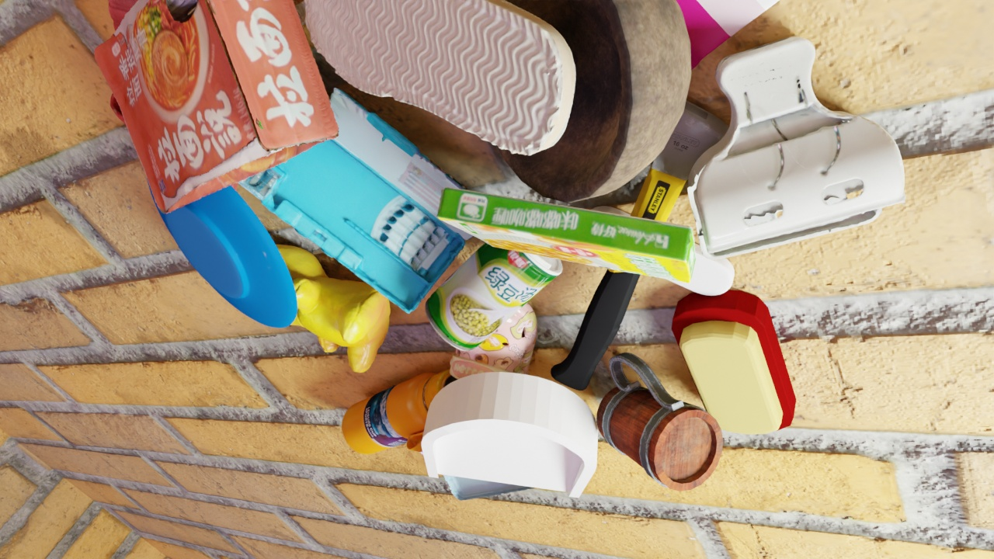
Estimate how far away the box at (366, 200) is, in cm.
65.4
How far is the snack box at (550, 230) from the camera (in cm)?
51.9
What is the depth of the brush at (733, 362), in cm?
65.9
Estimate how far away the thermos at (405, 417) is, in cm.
92.5
